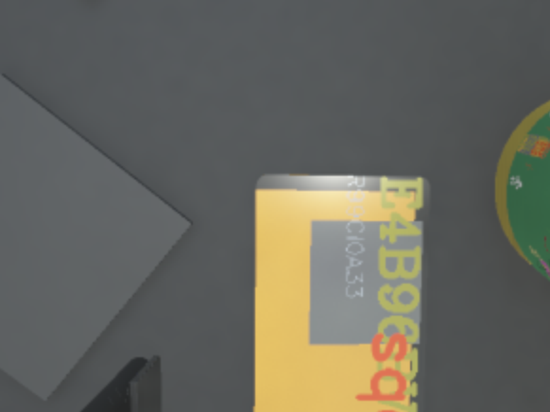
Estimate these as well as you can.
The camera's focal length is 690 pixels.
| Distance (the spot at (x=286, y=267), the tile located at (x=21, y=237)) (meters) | 0.080 |
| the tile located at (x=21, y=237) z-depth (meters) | 0.222 |
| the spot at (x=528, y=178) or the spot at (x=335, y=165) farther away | spot at (x=335, y=165) |
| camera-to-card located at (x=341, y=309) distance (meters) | 0.219 |
